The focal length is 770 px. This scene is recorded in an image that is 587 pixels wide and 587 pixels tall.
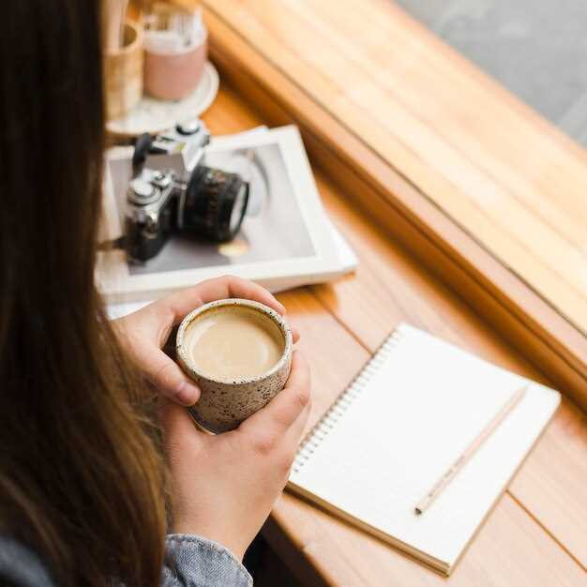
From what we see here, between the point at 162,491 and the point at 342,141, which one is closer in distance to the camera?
the point at 162,491

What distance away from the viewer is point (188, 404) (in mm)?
589

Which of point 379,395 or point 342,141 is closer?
point 379,395

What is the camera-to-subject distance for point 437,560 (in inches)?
25.2

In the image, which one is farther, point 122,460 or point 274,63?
point 274,63

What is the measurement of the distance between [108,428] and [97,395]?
0.03 meters

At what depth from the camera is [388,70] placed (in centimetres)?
106

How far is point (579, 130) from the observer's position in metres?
0.94

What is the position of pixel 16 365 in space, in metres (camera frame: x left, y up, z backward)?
(0.16, -0.04, -0.45)

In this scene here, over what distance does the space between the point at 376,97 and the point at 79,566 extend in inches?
28.8

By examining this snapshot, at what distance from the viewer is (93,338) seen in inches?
18.5

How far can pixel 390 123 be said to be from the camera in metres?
0.99

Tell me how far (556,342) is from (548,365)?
0.03m

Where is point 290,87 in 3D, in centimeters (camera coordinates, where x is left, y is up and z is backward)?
(0, 27, -101)

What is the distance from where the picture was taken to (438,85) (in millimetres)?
1030

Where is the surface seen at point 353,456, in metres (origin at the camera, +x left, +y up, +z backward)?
(-0.05, -0.15, -0.71)

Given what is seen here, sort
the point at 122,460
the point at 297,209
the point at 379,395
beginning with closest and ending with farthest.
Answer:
the point at 122,460
the point at 379,395
the point at 297,209

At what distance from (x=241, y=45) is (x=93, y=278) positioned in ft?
2.28

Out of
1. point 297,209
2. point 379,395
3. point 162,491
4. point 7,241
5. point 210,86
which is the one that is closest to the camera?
point 7,241

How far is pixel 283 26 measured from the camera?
3.65ft

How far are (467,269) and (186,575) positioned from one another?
448 millimetres

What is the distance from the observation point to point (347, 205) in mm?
947

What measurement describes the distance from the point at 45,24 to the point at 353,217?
61cm
